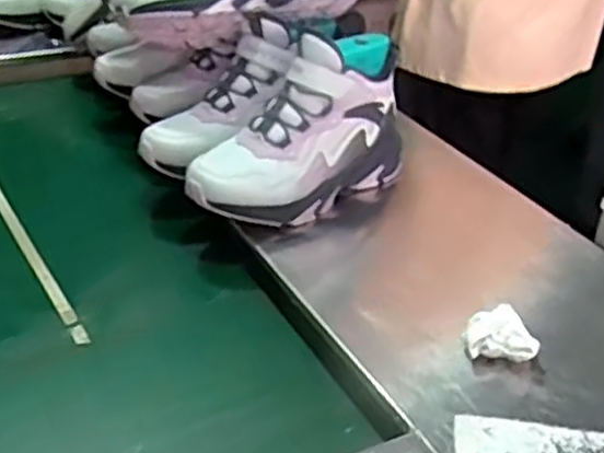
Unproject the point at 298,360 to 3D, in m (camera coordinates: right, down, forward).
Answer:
(-0.003, 0.108, 0.631)

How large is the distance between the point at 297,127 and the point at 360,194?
11.5cm

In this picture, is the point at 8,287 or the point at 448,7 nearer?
the point at 8,287

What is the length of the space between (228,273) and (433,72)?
1.921ft

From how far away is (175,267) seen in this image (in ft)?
2.379

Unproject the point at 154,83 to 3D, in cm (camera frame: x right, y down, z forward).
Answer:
(-16.6, -16.1, 88.1)

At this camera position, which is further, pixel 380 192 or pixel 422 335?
pixel 380 192

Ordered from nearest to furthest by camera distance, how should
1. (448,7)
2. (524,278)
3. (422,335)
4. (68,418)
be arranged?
(68,418)
(422,335)
(524,278)
(448,7)

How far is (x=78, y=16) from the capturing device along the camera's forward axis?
1039mm

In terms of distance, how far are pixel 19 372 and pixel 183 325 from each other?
13.3cm

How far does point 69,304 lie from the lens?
0.672 metres

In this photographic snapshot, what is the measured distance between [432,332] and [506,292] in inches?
3.44

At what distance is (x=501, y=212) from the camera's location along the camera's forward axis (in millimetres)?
786

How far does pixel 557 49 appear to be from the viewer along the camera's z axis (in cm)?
116.2

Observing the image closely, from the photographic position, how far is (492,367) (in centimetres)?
59.1

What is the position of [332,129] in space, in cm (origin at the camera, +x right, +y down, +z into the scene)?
(2.8, -9.2, 74.3)

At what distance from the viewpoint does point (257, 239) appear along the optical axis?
72.3 cm

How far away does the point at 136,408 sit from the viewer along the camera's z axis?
56.7 centimetres

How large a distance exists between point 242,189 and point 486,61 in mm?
577

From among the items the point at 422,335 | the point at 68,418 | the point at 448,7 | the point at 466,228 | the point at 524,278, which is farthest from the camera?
the point at 448,7

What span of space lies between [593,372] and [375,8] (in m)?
1.194

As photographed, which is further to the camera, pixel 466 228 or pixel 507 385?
pixel 466 228

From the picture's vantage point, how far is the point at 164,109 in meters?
0.866
